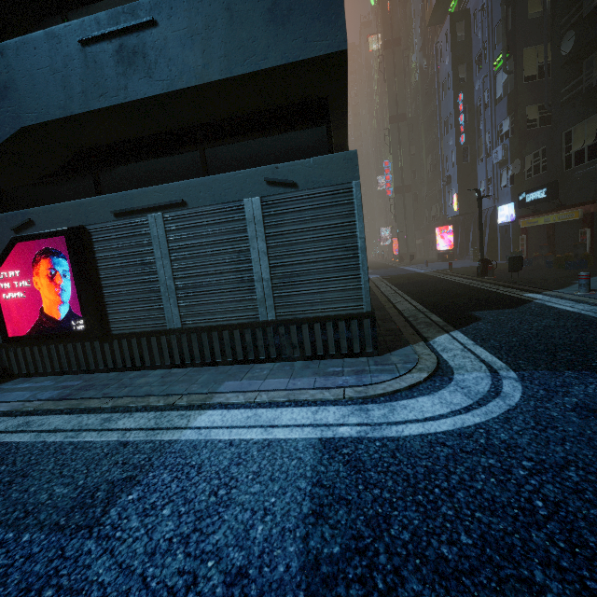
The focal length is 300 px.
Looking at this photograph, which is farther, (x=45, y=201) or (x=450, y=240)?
(x=450, y=240)

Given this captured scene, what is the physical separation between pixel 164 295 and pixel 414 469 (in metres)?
5.03

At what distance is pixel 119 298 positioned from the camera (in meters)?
5.91

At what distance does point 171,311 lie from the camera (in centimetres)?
577

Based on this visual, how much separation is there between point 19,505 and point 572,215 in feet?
65.6

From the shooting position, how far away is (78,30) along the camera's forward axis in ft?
17.4

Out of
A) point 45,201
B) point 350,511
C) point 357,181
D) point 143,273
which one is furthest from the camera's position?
point 45,201

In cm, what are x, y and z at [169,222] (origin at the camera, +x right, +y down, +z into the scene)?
(-239, -140, 551)

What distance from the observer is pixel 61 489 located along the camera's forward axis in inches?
113

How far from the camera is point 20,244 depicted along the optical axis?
6160 mm

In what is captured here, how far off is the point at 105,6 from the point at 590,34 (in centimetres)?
1811

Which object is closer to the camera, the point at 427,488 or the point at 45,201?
the point at 427,488

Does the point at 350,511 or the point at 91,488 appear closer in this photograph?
the point at 350,511

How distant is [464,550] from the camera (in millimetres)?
1846

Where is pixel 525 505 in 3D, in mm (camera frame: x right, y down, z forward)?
(1601, 1456, 2104)

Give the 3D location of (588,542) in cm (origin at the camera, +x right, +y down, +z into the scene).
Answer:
(175, 148, 181)

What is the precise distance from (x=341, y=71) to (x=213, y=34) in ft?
7.33

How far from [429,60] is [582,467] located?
4277 cm

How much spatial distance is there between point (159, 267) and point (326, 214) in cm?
330

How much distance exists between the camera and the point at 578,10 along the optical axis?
1388 cm

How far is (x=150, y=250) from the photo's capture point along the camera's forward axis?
5656mm

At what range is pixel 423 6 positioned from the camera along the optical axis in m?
33.2

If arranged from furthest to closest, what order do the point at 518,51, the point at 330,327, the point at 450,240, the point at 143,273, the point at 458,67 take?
the point at 450,240
the point at 458,67
the point at 518,51
the point at 143,273
the point at 330,327
